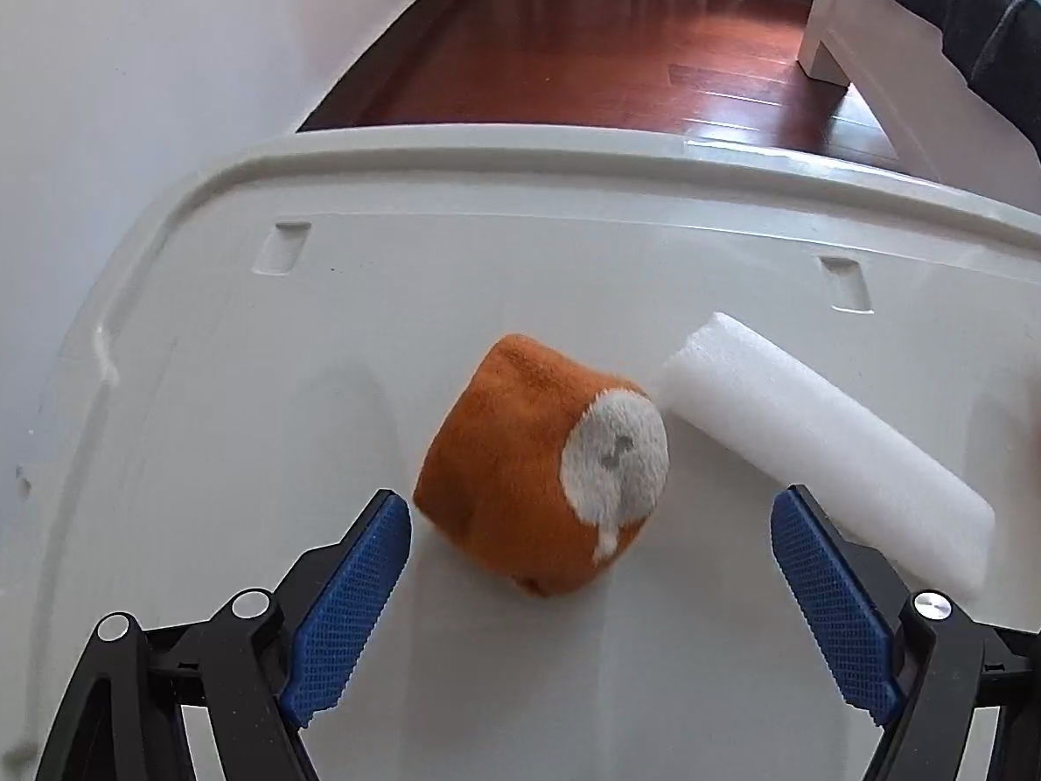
The orange plush toy at pixel (x=542, y=469), as compared with the white plastic lid at pixel (x=241, y=351), is found further to the right in the image.
toward the white plastic lid at pixel (x=241, y=351), the camera-relative depth direction for the orange plush toy at pixel (x=542, y=469): farther
Looking at the image, the white plastic lid at pixel (x=241, y=351) is positioned relative to the orange plush toy at pixel (x=542, y=469) in this vertical direction: up.
